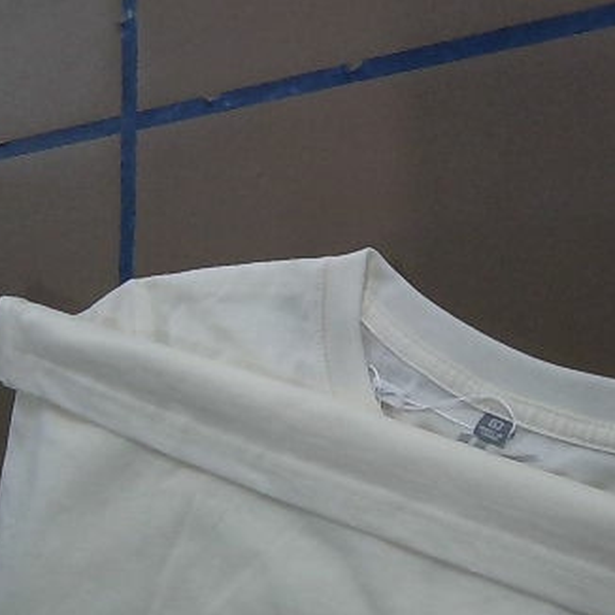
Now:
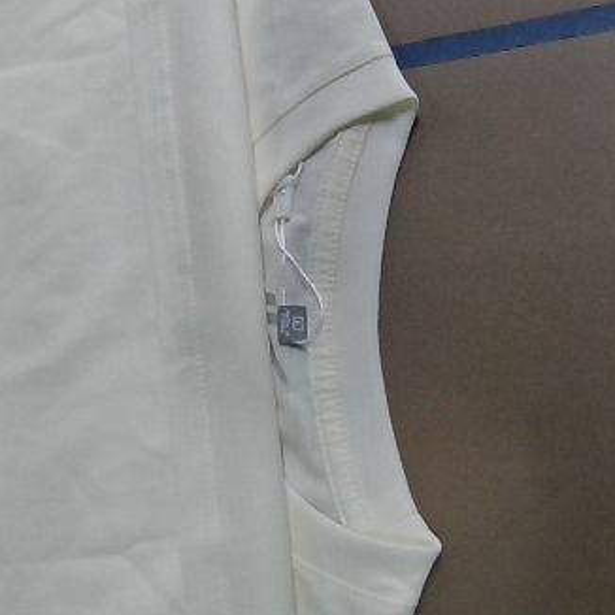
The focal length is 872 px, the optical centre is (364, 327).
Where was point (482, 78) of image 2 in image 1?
[544, 61]
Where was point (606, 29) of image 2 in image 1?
out of view
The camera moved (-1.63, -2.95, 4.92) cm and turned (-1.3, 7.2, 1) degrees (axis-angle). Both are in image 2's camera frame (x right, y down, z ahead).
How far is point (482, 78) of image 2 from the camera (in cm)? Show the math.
Same point in image 1: (544, 61)
Lens distortion: small
Without the rotation = (544, 61) rotated by (1.3, -7.2, -1) degrees = (428, 42)
Shift in x = 428 − 482 = -54 px
Pixels from centre = 428 − 364 = 64 px
Depth = (focal length × move right − pixels from centre × move ahead) ÷ shift = (872 × (-1.63) − 64 × 4.92) ÷ (-54) = (-1421.36 − 314.88) ÷ (-54) = -1736.24 ÷ (-54) = 32.2 cm
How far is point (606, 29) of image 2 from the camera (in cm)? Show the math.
Same point in image 1: out of view, so can't triangulate
Depth by eye ≈ 31.1 cm
